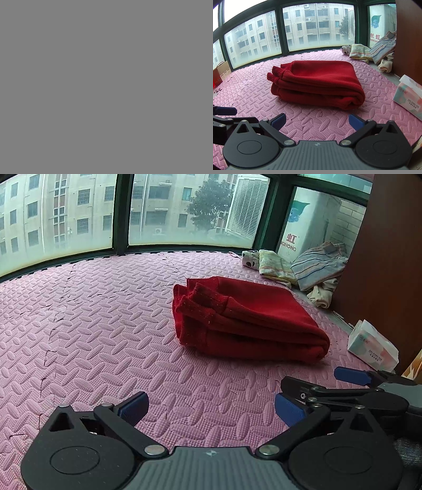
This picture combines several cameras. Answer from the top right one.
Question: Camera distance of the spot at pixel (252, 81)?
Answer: Around 39.7 centimetres.

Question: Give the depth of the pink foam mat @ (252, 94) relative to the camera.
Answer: Around 30.5 centimetres.

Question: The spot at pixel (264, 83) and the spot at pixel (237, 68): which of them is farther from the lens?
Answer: The spot at pixel (237, 68).

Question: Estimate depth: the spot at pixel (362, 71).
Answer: Around 35.9 centimetres.

